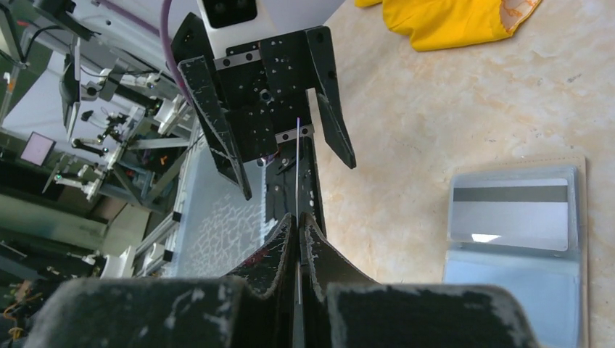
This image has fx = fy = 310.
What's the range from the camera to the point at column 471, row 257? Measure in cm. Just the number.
27

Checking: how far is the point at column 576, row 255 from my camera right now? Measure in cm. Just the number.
22

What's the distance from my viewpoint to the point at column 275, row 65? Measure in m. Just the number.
0.27

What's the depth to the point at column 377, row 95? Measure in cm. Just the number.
47

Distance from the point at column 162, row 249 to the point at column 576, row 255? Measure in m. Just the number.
0.86

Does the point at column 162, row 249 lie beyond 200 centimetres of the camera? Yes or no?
no

